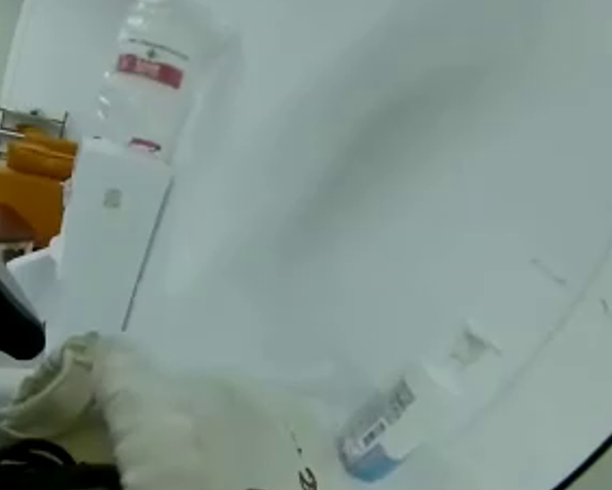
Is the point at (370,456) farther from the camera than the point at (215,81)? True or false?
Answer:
False
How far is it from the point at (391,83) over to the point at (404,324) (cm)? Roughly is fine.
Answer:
About 33cm
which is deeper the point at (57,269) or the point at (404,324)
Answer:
The point at (57,269)
